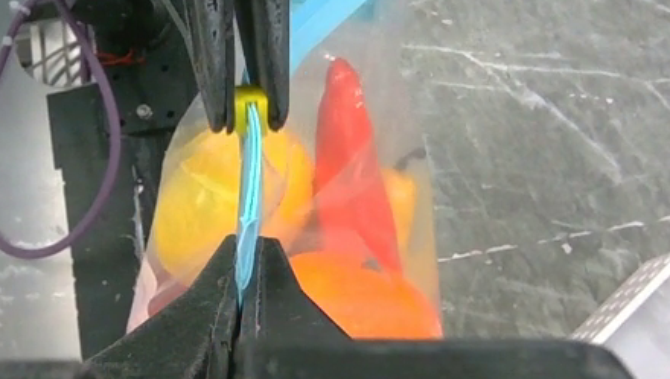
[request] What depth does the camera see the point at (81,226) at? Round it. Reply in plain English.
[reply] The point at (81,226) sits 17 inches from the camera.
[request] Now find how far the point at (247,9) is from the point at (605,282). Round it. Reply in plain English.
[reply] Measured point to point, the point at (605,282) and the point at (247,9) are 17 inches apart.
[request] Of the point at (520,108) and the point at (247,9), which sits deeper in the scene? Reply in plain English.
[reply] Between the point at (520,108) and the point at (247,9), the greater distance from the camera belongs to the point at (520,108).
[request] Report the depth value at the point at (612,111). Round it. Reply in plain English.
[reply] The camera is separated from the point at (612,111) by 22 inches.
[request] So how far is the point at (541,324) from the point at (520,108)? Round it. Reply in plain English.
[reply] distance from the point at (541,324) to the point at (520,108) is roughly 7 inches
[request] How far is the point at (541,324) from me, looking through this camera? Round it. Reply in plain English.
[reply] The distance between the lens and the point at (541,324) is 20 inches.
